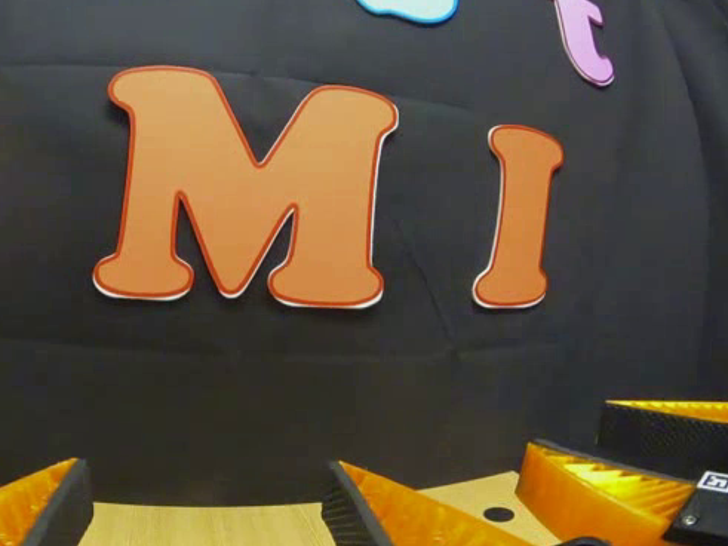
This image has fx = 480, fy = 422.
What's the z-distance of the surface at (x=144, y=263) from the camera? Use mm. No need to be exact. 547
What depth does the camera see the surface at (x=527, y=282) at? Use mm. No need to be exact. 800
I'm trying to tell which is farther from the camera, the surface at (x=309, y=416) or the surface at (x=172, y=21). surface at (x=309, y=416)
